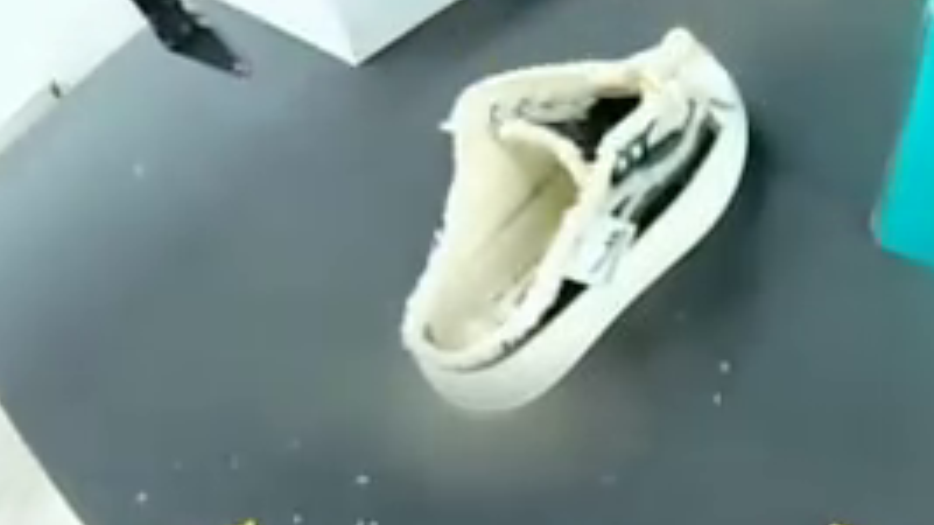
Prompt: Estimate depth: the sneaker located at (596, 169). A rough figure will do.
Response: roughly 0.33 meters

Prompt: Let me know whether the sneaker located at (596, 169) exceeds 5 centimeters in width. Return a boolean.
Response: true

